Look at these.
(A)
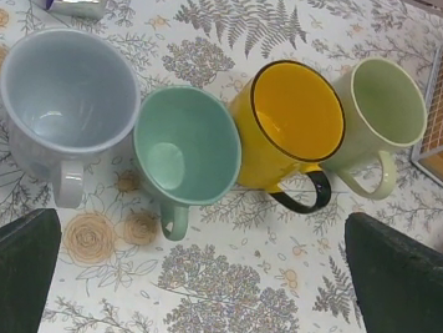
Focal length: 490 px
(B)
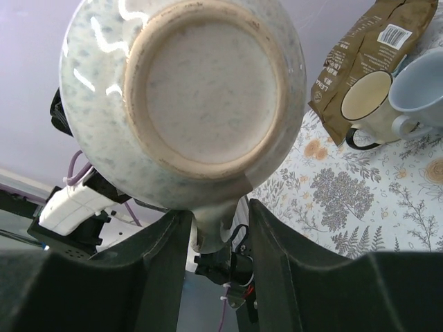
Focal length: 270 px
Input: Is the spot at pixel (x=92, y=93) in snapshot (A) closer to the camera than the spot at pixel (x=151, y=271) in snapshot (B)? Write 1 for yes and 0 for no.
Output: 0
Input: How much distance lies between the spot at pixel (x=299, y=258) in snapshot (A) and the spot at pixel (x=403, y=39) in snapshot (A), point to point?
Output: 343 mm
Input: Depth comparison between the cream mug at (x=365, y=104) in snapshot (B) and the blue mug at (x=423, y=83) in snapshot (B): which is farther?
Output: The cream mug
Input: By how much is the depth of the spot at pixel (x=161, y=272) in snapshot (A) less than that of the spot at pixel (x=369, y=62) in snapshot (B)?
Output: 131 mm
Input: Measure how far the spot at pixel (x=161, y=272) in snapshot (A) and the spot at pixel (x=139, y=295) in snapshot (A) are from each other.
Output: 24 mm
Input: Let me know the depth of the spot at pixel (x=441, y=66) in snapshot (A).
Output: 623 mm
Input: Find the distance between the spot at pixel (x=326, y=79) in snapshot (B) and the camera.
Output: 597 mm
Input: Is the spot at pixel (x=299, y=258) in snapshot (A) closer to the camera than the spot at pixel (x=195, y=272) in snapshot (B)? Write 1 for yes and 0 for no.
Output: 1
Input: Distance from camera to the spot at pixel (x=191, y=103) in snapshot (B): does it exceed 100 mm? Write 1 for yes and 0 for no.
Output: 0
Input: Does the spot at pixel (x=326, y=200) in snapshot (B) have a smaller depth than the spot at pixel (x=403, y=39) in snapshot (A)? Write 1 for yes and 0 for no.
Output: 1
